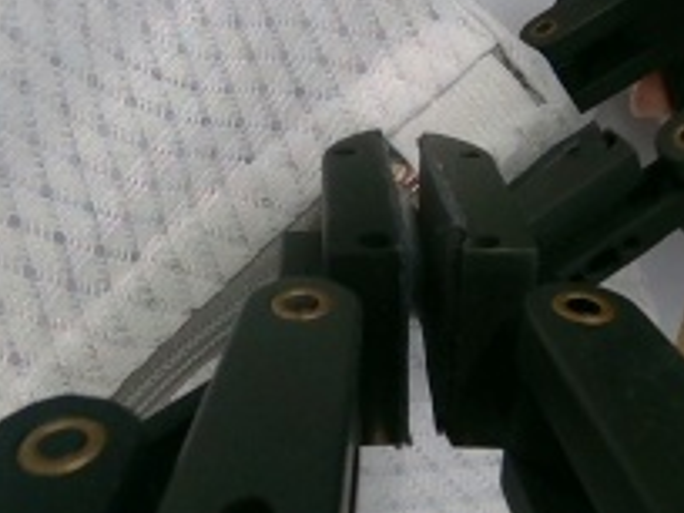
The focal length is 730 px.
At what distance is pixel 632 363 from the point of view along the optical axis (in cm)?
6.4

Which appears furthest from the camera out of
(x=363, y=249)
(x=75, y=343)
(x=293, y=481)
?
(x=75, y=343)

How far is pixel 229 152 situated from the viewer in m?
0.128

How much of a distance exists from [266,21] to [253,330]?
7.7cm

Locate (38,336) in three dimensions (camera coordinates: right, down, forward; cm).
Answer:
(-4.7, 1.2, 11.3)

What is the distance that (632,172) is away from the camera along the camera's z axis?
11.5 cm

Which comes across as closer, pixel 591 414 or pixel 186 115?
pixel 591 414

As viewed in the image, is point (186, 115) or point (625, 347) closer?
point (625, 347)

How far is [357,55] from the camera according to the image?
0.128m

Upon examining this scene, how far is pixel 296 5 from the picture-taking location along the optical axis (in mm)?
130

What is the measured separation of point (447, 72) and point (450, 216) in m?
0.050

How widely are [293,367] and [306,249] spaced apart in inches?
1.14

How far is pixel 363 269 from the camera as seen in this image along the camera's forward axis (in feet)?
0.268

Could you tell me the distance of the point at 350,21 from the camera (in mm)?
128

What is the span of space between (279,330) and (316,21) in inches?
2.99

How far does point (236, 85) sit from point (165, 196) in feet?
0.078

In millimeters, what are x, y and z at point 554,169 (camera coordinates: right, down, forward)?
(35, -14, 118)

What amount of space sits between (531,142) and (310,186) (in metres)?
0.039

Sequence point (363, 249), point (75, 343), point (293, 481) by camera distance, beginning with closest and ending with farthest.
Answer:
point (293, 481) < point (363, 249) < point (75, 343)

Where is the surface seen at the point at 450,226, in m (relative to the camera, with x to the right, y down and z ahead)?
(0.012, -0.004, 0.082)

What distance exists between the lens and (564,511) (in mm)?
70

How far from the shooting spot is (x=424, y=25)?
126 mm

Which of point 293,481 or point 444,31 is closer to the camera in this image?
point 293,481
